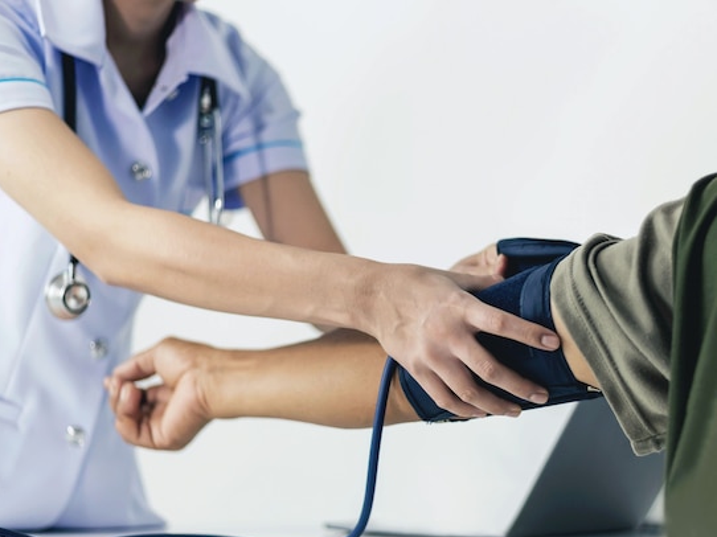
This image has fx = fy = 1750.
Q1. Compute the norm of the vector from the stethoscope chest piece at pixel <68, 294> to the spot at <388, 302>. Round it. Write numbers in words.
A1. Thirty-seven centimetres

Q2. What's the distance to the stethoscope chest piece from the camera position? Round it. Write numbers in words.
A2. One hundred sixty-six centimetres

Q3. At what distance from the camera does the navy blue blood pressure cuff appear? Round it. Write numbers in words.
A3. One hundred thirty-nine centimetres

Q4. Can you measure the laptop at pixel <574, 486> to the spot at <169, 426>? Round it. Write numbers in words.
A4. Forty centimetres

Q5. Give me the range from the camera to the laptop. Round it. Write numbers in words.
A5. One hundred sixty-three centimetres

